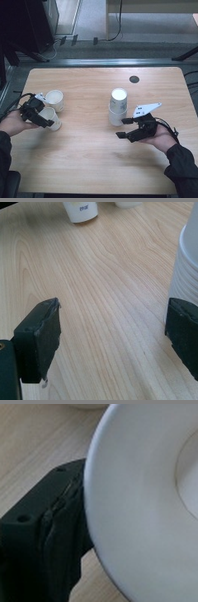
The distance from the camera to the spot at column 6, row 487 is 7 in.
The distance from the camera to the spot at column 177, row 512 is 5 in.
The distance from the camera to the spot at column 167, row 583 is 3 in.
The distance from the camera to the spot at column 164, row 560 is 4 in.
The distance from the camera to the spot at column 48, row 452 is 7 in.
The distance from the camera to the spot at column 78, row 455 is 7 in.
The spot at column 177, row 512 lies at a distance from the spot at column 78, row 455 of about 3 in.
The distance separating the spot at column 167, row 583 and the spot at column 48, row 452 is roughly 4 in.
